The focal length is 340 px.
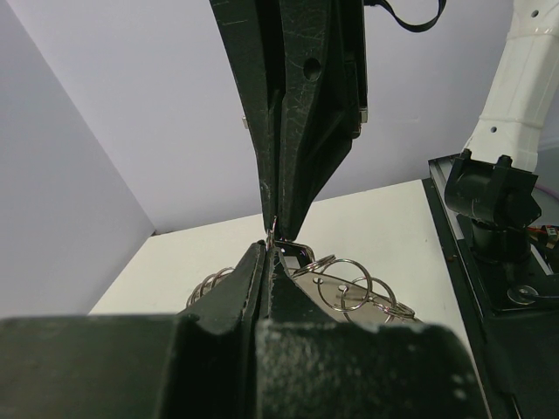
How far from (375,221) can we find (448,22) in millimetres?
359

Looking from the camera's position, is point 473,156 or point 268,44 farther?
point 473,156

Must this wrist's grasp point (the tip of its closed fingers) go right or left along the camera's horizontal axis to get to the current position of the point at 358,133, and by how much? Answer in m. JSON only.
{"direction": "right", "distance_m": 0.053}

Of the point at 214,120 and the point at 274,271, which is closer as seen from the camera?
the point at 274,271

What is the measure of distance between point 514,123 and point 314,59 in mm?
314

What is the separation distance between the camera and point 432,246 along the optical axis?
1.726ft

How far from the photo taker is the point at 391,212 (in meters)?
0.633

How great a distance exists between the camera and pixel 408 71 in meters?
0.628

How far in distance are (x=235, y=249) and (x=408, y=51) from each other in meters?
0.500

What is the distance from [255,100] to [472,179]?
329mm

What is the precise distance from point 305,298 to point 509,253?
44.5 centimetres

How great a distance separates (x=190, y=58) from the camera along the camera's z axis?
0.691 m

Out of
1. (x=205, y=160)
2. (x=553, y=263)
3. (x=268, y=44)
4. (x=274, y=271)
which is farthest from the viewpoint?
(x=205, y=160)

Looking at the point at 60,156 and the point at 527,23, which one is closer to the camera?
the point at 527,23

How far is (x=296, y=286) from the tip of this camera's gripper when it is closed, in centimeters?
5.3

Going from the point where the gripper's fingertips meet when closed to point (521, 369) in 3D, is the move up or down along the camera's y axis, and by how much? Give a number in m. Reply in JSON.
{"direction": "down", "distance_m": 0.140}

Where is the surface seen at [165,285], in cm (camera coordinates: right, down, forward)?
(-23.0, 14.9, 70.4)

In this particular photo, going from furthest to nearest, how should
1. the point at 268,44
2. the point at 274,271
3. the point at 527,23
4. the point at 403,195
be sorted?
the point at 403,195 → the point at 527,23 → the point at 268,44 → the point at 274,271

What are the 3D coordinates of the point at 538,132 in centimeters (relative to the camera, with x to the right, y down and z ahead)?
(28.0, -8.7, 36.4)

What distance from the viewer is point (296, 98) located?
156 mm

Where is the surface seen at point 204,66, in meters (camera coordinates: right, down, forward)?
(-0.148, -0.298, 0.695)

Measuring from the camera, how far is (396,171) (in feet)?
2.440

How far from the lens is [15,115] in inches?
26.15

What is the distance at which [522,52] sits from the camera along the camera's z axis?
0.356 metres

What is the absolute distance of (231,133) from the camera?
2.507 feet

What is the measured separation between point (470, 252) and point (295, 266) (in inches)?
15.75

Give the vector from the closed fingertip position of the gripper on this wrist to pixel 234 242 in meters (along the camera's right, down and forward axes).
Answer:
(-0.089, 0.046, 0.599)
